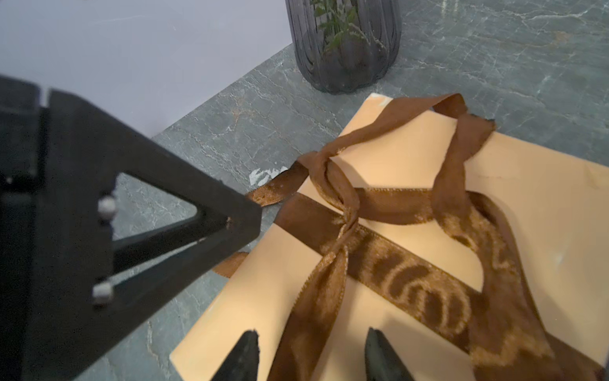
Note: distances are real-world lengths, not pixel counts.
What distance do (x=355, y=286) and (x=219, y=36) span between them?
0.348 metres

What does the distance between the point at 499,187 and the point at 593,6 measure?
24.8 centimetres

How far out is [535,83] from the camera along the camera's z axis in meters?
0.203

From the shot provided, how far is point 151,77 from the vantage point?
0.341 meters

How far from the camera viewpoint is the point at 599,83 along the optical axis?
0.187 m

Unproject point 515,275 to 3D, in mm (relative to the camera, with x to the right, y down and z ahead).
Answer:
(71, 27, 86)

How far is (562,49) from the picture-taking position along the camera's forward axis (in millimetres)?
211

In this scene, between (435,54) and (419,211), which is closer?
(419,211)

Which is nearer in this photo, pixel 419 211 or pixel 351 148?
pixel 419 211

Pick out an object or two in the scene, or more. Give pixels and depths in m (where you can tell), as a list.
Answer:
- loose knot [341, 209]: 0.123 m
- ribbon strand [298, 336]

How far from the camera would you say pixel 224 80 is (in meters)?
0.365

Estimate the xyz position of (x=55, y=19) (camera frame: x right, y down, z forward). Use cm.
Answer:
(-25.4, -16.2, 27.6)

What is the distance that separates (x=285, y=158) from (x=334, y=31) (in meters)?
0.107

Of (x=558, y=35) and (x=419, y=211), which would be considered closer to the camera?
(x=419, y=211)

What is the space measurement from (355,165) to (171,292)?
9.8 cm

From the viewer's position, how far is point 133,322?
7.6cm

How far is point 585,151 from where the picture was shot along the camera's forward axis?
6.57 inches

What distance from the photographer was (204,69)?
0.353 meters
